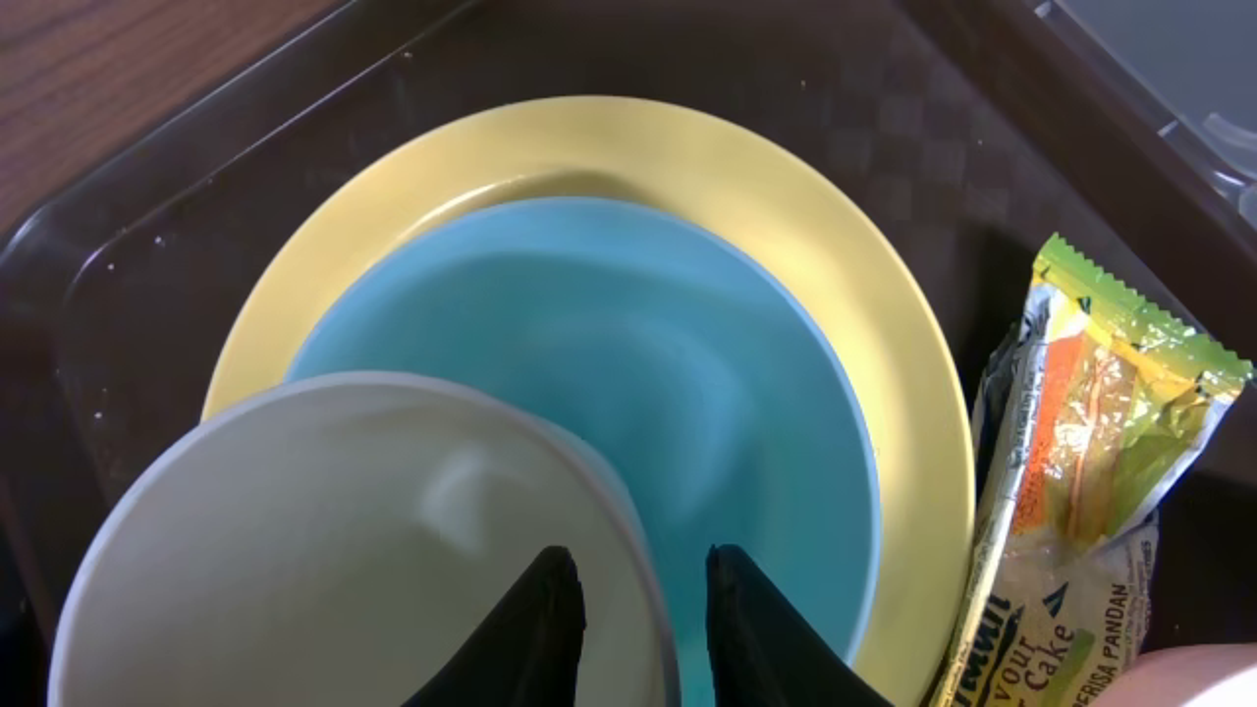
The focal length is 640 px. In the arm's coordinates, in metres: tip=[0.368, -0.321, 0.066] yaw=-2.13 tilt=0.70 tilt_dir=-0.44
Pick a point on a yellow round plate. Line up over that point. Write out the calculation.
Yellow round plate: at (649, 154)
Where the gripper would land: (653, 553)
Gap right in the image: about -0.001 m
Gap up in the image: about 0.101 m
Image right, in the arm's axes = (cos(yaw), sin(yaw)) = (cos(-2.13), sin(-2.13)) = (-0.531, -0.848)
Image up, in the arm's axes = (-sin(yaw), cos(yaw)) = (0.848, -0.531)
Move = gap right * image right + gap up * image up = -0.001 * (-0.531, -0.848) + 0.101 * (0.848, -0.531) = (0.086, -0.053) m
Goal = tip + move = (0.368, -0.321) + (0.086, -0.053) = (0.454, -0.374) m
Length of the move = sqrt(0.086^2 + (-0.053)^2) = 0.101 m
Lined up to begin with (within 0.02 m)? 0.101 >= 0.02, so no
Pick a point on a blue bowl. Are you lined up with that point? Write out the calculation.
Blue bowl: at (578, 305)
Where the gripper would land: (653, 553)
Gap right in the image: about -0.017 m
Gap up in the image: about 0.058 m
Image right, in the arm's axes = (cos(yaw), sin(yaw)) = (cos(-2.13), sin(-2.13)) = (-0.531, -0.848)
Image up, in the arm's axes = (-sin(yaw), cos(yaw)) = (0.848, -0.531)
Move = gap right * image right + gap up * image up = -0.017 * (-0.531, -0.848) + 0.058 * (0.848, -0.531) = (0.058, -0.016) m
Goal = tip + move = (0.368, -0.321) + (0.058, -0.016) = (0.426, -0.337) m
Length of the move = sqrt(0.058^2 + (-0.016)^2) = 0.060 m
Lined up (within 0.02 m)? 0.060 >= 0.02, so no
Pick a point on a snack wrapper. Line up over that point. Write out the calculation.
Snack wrapper: at (1110, 389)
Where the gripper would land: (653, 553)
Gap right in the image: about 0.104 m
Gap up in the image: about 0.037 m
Image right, in the arm's axes = (cos(yaw), sin(yaw)) = (cos(-2.13), sin(-2.13)) = (-0.531, -0.848)
Image up, in the arm's axes = (-sin(yaw), cos(yaw)) = (0.848, -0.531)
Move = gap right * image right + gap up * image up = 0.104 * (-0.531, -0.848) + 0.037 * (0.848, -0.531) = (-0.024, -0.108) m
Goal = tip + move = (0.368, -0.321) + (-0.024, -0.108) = (0.344, -0.429) m
Length of the move = sqrt((-0.024)^2 + (-0.108)^2) = 0.111 m
Lined up to begin with (within 0.02 m)? 0.111 >= 0.02, so no
